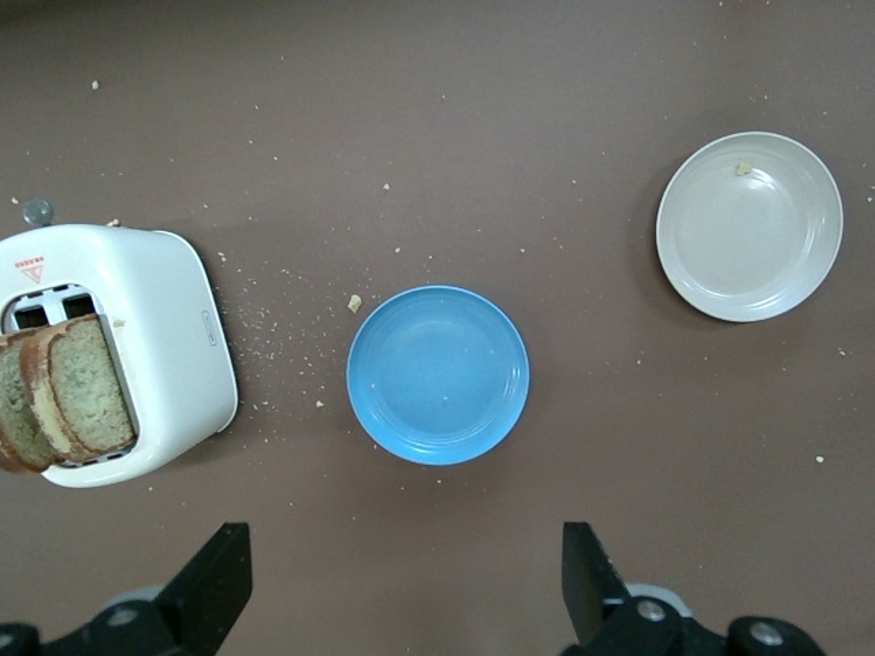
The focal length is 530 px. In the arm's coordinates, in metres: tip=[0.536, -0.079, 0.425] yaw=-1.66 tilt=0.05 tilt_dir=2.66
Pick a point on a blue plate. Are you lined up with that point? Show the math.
Blue plate: at (439, 362)
Going straight down, the gripper lands at: (441, 337)
Offset right in the image ≈ -0.002 m
Offset up in the image ≈ -0.028 m
Image right, in the arm's axes = (cos(yaw), sin(yaw)) = (cos(-1.66), sin(-1.66)) = (-0.089, -0.996)
Image up, in the arm's axes = (-sin(yaw), cos(yaw)) = (0.996, -0.089)
Move = offset right × image right + offset up × image up = -0.002 × (-0.089, -0.996) + (-0.028) × (0.996, -0.089) = (-0.028, 0.004) m
Target = tip + move = (0.536, -0.079) + (-0.028, 0.004) = (0.508, -0.075) m
Length of the move = √((-0.028)² + 0.004²) = 0.028 m
Lined up (within 0.02 m)? 0.028 ≥ 0.02, so no
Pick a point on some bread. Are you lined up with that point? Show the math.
Bread: at (69, 372)
Going straight down, the gripper lands at: (441, 337)
Offset right in the image ≈ -0.274 m
Offset up in the image ≈ 0.008 m, after correcting for the viewing angle (in raw pixels, the point is below the landing spot)
Image right, in the arm's axes = (cos(yaw), sin(yaw)) = (cos(-1.66), sin(-1.66)) = (-0.089, -0.996)
Image up, in the arm's axes = (-sin(yaw), cos(yaw)) = (0.996, -0.089)
Move = offset right × image right + offset up × image up = -0.274 × (-0.089, -0.996) + 0.008 × (0.996, -0.089) = (0.032, 0.272) m
Target = tip + move = (0.536, -0.079) + (0.032, 0.272) = (0.568, 0.193) m
Length of the move = √(0.032² + 0.272²) = 0.274 m
Lined up (within 0.02 m)? 0.274 ≥ 0.02, so no
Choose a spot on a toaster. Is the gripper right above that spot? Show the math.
Toaster: at (141, 279)
Going straight down, the gripper lands at: (441, 337)
Offset right in the image ≈ -0.254 m
Offset up in the image ≈ 0.074 m
Image right, in the arm's axes = (cos(yaw), sin(yaw)) = (cos(-1.66), sin(-1.66)) = (-0.089, -0.996)
Image up, in the arm's axes = (-sin(yaw), cos(yaw)) = (0.996, -0.089)
Move = offset right × image right + offset up × image up = -0.254 × (-0.089, -0.996) + 0.074 × (0.996, -0.089) = (0.096, 0.246) m
Target = tip + move = (0.536, -0.079) + (0.096, 0.246) = (0.632, 0.167) m
Length of the move = √(0.096² + 0.246²) = 0.264 m
Lined up (within 0.02 m)? 0.264 ≥ 0.02, so no
